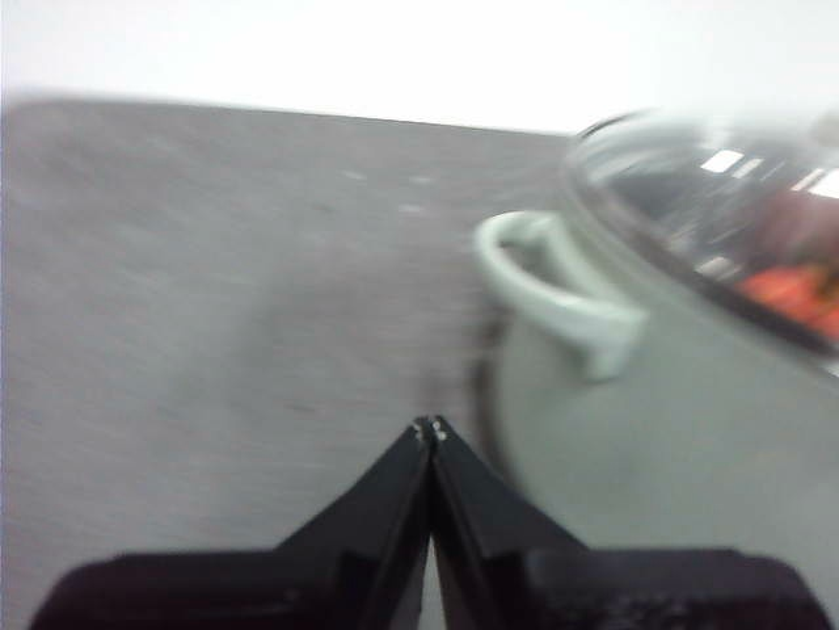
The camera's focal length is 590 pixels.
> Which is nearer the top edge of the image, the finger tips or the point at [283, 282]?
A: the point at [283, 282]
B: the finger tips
A
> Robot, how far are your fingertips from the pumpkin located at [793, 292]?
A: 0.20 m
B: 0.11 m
A
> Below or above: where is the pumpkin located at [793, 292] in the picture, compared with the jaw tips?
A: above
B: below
A
